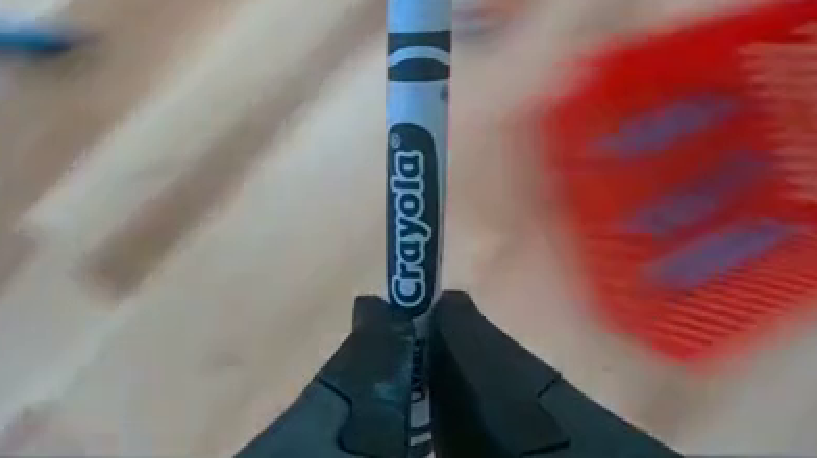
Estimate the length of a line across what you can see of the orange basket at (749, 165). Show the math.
Actual span ≈ 11.9 cm
Edges: (701, 23), (799, 306)
Span in pixels = sqrt((799 - 701)^2 + (306 - 23)^2) = 299 px
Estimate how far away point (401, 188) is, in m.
0.096
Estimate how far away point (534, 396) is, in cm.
7.0
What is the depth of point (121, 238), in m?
0.232
